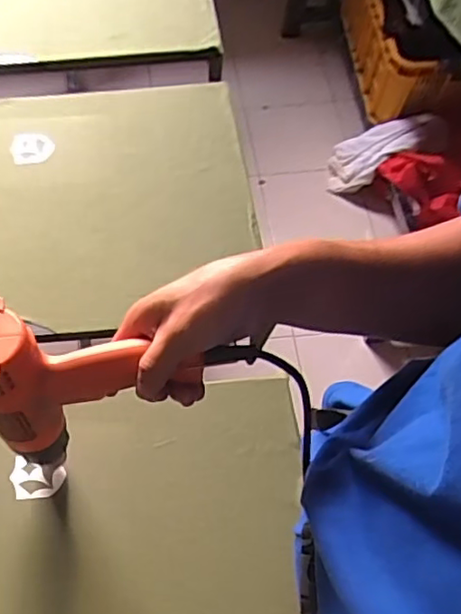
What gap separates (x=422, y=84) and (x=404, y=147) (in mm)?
143

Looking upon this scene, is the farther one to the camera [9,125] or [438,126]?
[438,126]

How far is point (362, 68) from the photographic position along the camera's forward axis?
198.4 centimetres

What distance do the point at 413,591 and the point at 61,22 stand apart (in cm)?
87.1

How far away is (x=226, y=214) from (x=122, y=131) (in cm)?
19.0

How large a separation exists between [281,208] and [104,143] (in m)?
1.052

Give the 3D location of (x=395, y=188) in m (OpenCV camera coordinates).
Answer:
(0.409, -0.276, 1.813)

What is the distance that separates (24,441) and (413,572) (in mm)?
311

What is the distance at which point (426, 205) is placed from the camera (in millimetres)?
1808

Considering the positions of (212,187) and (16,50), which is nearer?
(212,187)

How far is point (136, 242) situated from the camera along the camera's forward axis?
759 millimetres

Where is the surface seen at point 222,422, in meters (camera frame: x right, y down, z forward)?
(-0.010, 0.124, 0.618)

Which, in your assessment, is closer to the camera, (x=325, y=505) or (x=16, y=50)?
(x=325, y=505)

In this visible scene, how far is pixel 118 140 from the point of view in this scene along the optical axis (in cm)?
84.6

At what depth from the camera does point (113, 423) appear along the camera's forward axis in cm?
60.1

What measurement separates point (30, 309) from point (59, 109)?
1.056 feet

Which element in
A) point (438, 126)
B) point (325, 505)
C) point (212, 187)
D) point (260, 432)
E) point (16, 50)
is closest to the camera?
point (325, 505)

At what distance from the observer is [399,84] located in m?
1.798

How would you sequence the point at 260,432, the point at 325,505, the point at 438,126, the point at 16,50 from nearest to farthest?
the point at 325,505, the point at 260,432, the point at 16,50, the point at 438,126

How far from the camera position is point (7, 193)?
31.04 inches

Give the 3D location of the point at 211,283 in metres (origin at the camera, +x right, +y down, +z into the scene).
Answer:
(-0.016, -0.011, 0.421)

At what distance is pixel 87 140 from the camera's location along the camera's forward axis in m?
0.846

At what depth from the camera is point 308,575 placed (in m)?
0.439
